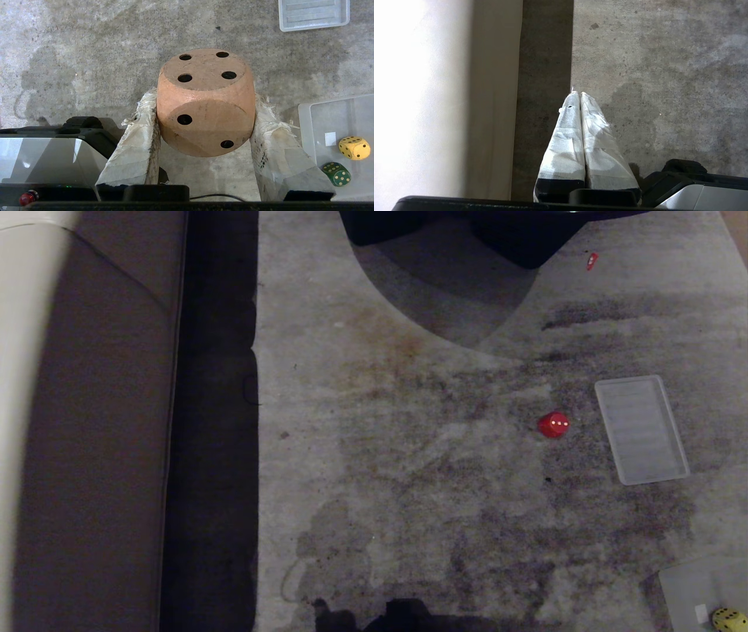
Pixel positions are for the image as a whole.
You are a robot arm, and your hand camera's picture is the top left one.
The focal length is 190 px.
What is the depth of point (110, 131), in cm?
60.9
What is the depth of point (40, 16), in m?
0.580
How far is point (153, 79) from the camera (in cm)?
57.8
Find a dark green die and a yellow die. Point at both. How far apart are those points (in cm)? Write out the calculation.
Dark green die: pixel (336, 175), depth ≈ 52.7 cm
Yellow die: pixel (354, 148), depth ≈ 51.4 cm
Difference across the image ≈ 8.7 cm
Depth difference = 52.7 − 51.4 = 1.3 cm
Straight-line distance = √(difference across the image² + depth difference²) = √(8.7² + 1.3²) = 8.8 cm
